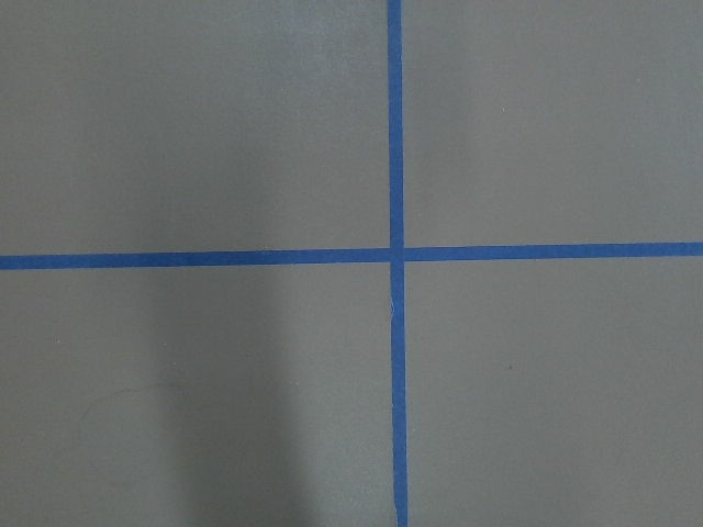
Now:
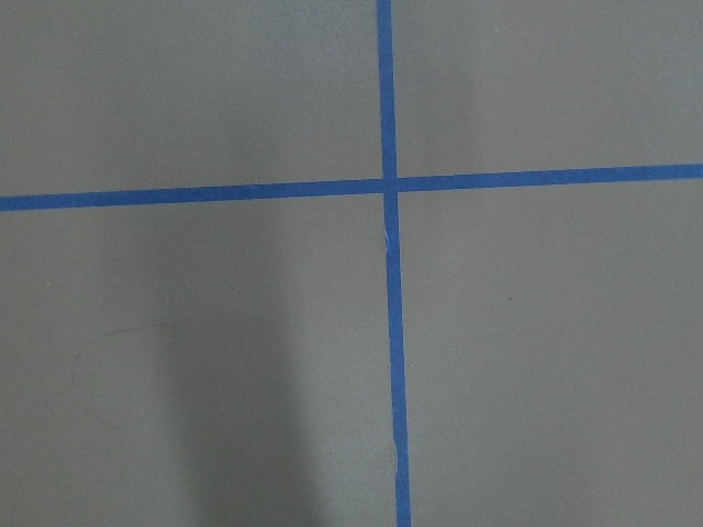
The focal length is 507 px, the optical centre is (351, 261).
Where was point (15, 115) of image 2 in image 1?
[29, 176]
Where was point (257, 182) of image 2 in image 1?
[267, 248]
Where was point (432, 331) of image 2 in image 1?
[433, 396]
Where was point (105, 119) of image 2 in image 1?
[119, 182]
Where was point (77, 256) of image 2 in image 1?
[86, 316]
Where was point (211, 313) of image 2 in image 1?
[217, 375]
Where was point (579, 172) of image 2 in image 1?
[579, 247]
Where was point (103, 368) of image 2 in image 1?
[108, 427]
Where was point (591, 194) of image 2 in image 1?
[590, 268]
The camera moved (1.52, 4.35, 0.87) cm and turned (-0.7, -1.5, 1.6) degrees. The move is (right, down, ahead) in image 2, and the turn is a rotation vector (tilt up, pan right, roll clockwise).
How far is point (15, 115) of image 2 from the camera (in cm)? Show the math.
Same point in image 1: (29, 176)
Lens distortion: small
Without the rotation = (29, 176) rotated by (0.7, 1.5, -1.6) degrees = (44, 180)
Shift in y = 180 − 115 = 65 px
Pixels from centre = 180 − 261 = -81 px
Depth = (focal length × move down − pixels from centre × move ahead) / shift = (507 × 4.35 − (-81) × 0.87) / 65 = (2205.45 − (-70.47)) / 65 = 2275.92 / 65 = 35.0 cm
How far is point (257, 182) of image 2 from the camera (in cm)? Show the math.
Same point in image 1: (267, 248)
Lens distortion: small
Without the rotation = (267, 248) rotated by (0.7, 1.5, -1.6) degrees = (280, 244)
Shift in y = 244 − 182 = 62 px
Pixels from centre = 244 − 261 = -17 px
Depth = (focal length × move down − pixels from centre × move ahead) / shift = (507 × 4.35 − (-17) × 0.87) / 62 = (2205.45 − (-14.79)) / 62 = 2220.24 / 62 = 35.8 cm
